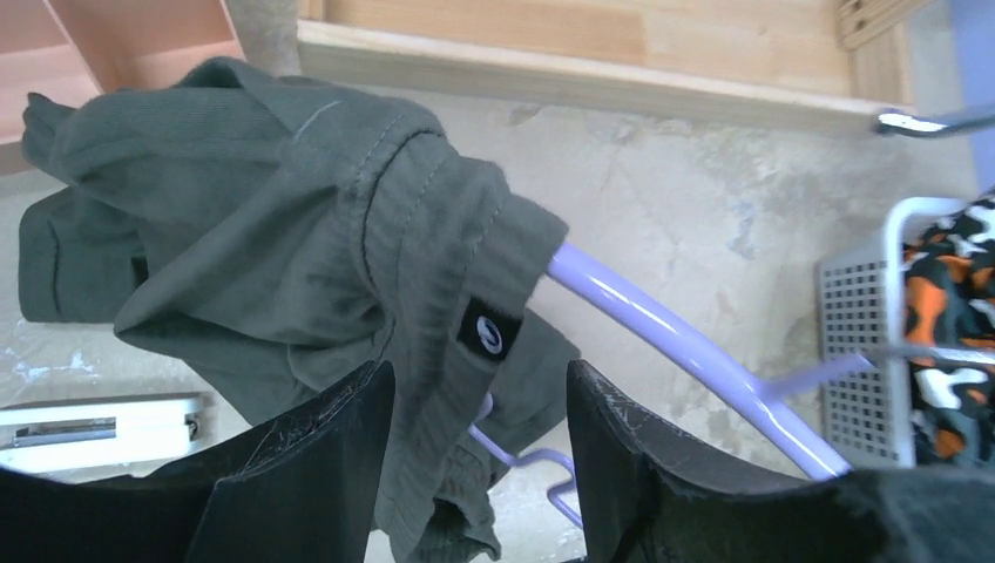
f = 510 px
The distance separating the white basket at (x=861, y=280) from the fingertips is 43.8 centimetres.
